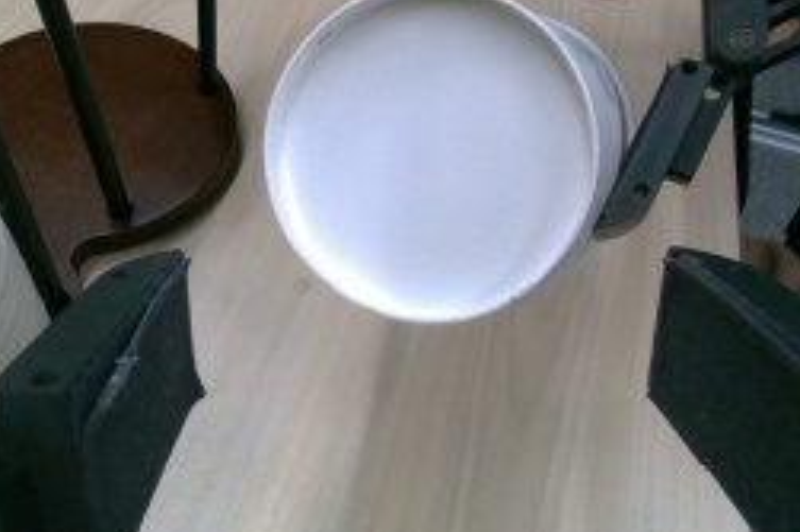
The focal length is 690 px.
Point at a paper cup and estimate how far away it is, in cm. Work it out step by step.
Location: (447, 113)
Edge pixels: (281, 78), (592, 226)
Size in pixels = sqrt((592 - 281)^2 + (226 - 78)^2) = 344 px
Physical size: about 5.4 cm
Depth = focal length * physical size / size in pixels = 690 * 5.4 / 344 = 10.8 cm
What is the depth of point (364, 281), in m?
0.114
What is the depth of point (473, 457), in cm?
20.5
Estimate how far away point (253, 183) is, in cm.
25.4
